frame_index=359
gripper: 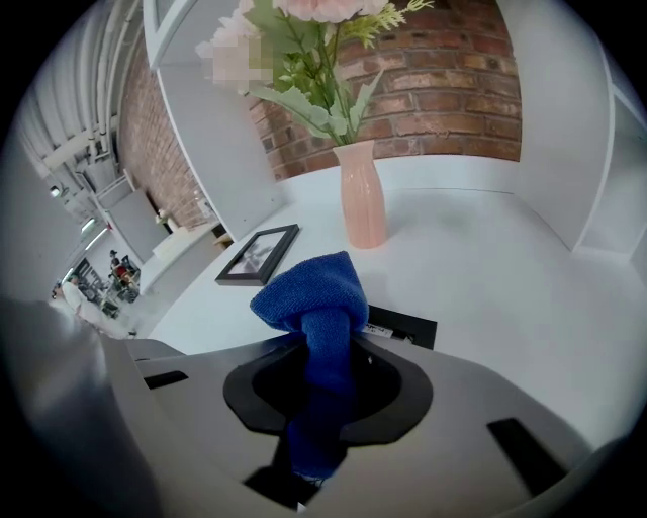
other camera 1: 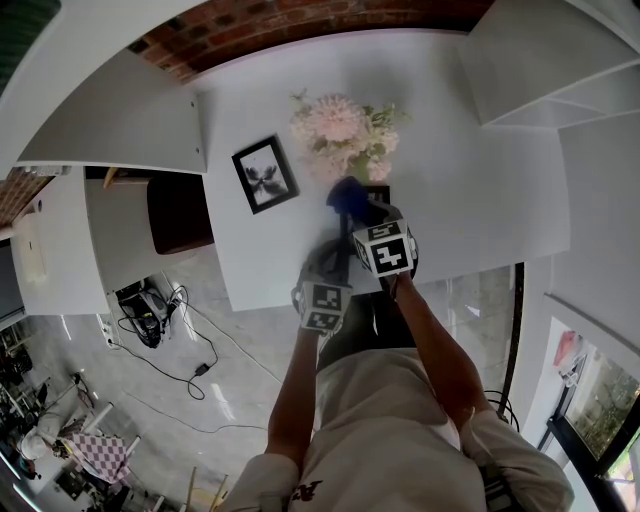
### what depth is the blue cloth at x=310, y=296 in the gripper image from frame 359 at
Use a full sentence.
Seen from the camera, the blue cloth at x=310, y=296 in the gripper image from frame 359 lies at a depth of 0.089 metres.

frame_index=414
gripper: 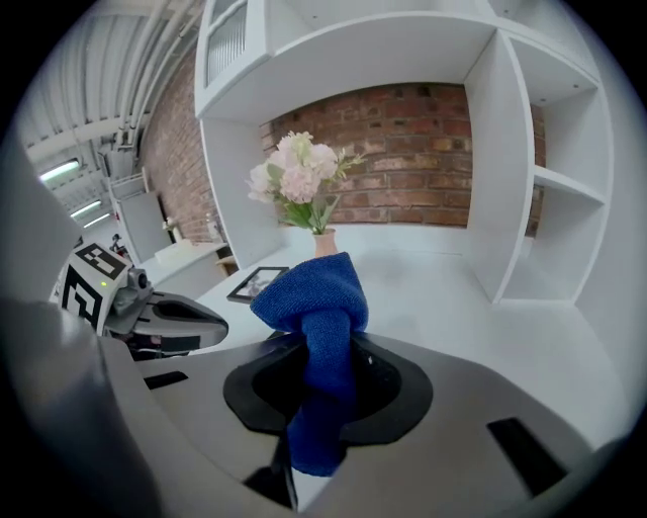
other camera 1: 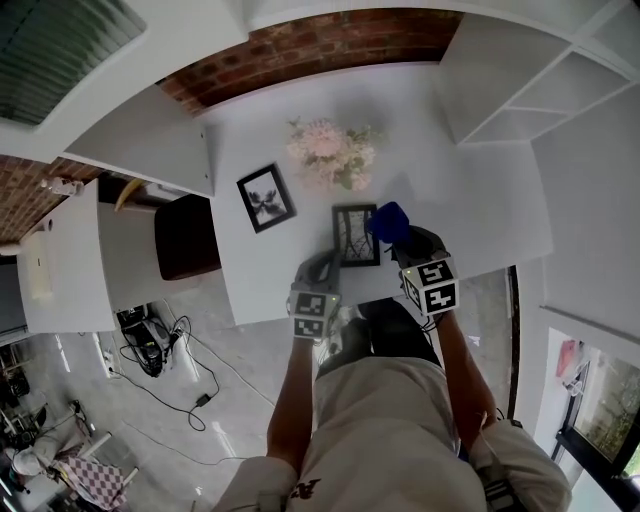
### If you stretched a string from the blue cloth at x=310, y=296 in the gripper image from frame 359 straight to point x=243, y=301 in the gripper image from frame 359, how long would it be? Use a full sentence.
The Euclidean distance from the blue cloth at x=310, y=296 in the gripper image from frame 359 to point x=243, y=301 in the gripper image from frame 359 measures 0.149 metres.

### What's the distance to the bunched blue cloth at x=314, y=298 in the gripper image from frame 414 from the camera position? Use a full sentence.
Relative to the camera, the bunched blue cloth at x=314, y=298 in the gripper image from frame 414 sits at a depth of 0.090 metres.

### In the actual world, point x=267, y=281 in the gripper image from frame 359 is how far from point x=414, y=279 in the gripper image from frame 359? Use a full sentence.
Taking depth into account, point x=267, y=281 in the gripper image from frame 359 and point x=414, y=279 in the gripper image from frame 359 are 0.186 metres apart.

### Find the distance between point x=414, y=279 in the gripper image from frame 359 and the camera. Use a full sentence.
From where the picture was taken, point x=414, y=279 in the gripper image from frame 359 is about 0.146 metres away.

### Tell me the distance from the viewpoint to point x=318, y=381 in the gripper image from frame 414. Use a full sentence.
From the look of it, point x=318, y=381 in the gripper image from frame 414 is 0.072 metres from the camera.

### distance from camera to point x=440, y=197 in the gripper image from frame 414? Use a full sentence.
The camera is separated from point x=440, y=197 in the gripper image from frame 414 by 0.418 metres.

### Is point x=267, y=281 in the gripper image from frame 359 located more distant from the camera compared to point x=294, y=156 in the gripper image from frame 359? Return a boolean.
False

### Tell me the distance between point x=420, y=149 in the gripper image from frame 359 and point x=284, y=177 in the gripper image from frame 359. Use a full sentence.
Point x=420, y=149 in the gripper image from frame 359 and point x=284, y=177 in the gripper image from frame 359 are 0.457 metres apart.

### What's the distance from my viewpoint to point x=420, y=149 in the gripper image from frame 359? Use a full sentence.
Seen from the camera, point x=420, y=149 in the gripper image from frame 359 lies at a depth of 0.324 metres.

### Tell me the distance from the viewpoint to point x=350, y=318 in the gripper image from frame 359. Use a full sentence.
Point x=350, y=318 in the gripper image from frame 359 has a depth from the camera of 0.096 metres.

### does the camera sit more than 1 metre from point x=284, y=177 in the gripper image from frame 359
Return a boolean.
False

